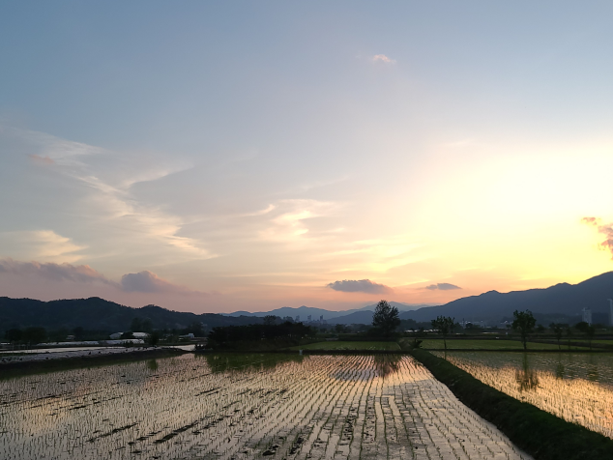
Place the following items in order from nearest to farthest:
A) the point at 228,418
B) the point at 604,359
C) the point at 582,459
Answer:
the point at 582,459 < the point at 228,418 < the point at 604,359

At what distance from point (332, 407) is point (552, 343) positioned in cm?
5217

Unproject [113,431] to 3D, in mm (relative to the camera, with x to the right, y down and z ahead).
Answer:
(-7473, 7893, 18437)

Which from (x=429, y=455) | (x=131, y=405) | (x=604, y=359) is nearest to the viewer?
(x=429, y=455)

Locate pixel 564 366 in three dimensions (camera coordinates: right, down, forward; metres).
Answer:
(20.58, 11.01, 36.69)

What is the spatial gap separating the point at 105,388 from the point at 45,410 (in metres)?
7.70

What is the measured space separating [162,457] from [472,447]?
9944mm

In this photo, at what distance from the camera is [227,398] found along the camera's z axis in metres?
26.0

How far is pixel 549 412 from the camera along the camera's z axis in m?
18.2

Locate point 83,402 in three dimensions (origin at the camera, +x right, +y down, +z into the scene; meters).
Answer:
(-11.89, 9.32, 25.46)

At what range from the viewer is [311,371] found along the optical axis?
4061 centimetres

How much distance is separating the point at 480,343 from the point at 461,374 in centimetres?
4078

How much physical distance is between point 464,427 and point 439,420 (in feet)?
4.56

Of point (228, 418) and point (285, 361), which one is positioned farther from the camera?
point (285, 361)

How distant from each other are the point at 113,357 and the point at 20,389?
88.7ft

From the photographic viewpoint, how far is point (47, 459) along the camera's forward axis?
1475 cm

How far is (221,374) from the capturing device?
38568mm

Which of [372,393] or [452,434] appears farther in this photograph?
[372,393]

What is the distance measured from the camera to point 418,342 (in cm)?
6812

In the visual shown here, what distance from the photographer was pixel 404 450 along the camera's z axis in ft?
49.1

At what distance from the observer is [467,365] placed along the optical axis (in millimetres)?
37806

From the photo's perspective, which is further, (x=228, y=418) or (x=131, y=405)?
(x=131, y=405)

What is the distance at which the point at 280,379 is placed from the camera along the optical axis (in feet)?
115
